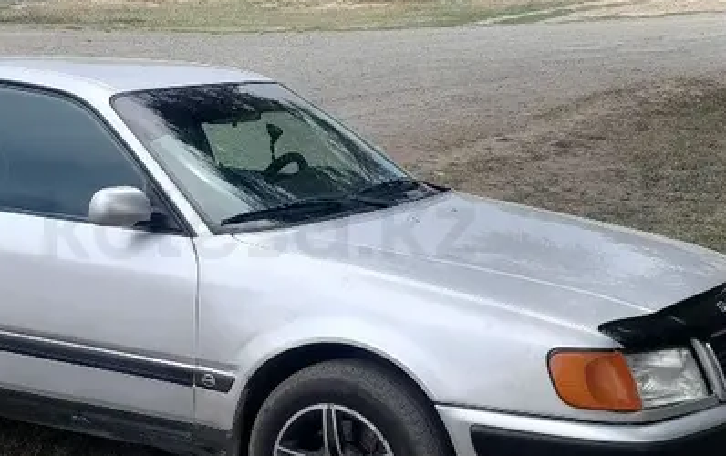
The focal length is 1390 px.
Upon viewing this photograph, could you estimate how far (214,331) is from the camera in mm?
4357

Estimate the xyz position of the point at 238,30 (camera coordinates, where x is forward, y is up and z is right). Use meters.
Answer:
(29.16, 4.17, -2.63)

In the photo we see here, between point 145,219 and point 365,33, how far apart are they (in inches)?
959

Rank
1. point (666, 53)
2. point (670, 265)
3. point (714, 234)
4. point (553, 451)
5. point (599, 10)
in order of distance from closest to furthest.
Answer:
point (553, 451), point (670, 265), point (714, 234), point (666, 53), point (599, 10)

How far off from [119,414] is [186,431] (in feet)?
0.85

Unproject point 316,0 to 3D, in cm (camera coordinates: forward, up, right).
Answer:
(4297, 702, -144)

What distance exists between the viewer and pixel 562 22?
32101 millimetres

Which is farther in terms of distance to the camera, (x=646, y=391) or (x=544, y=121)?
(x=544, y=121)

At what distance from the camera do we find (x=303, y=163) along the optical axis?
17.2 feet

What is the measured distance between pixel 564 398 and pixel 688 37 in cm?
2382

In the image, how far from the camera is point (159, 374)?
175 inches

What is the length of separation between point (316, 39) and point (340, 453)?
74.7 ft

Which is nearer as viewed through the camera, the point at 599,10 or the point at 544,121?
the point at 544,121

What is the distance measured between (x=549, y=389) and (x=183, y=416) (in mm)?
1229

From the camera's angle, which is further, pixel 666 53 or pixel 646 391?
pixel 666 53

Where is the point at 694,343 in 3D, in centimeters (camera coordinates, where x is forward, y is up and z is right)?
(416, -34, 97)

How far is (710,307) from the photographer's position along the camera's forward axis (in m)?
4.34

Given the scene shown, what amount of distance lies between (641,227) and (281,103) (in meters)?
4.43

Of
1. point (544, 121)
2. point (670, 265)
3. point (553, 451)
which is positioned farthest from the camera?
point (544, 121)

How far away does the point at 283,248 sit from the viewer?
4.39 meters

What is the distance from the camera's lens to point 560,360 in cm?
395

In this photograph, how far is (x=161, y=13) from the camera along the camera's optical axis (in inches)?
1345

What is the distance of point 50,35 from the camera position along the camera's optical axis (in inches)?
1037
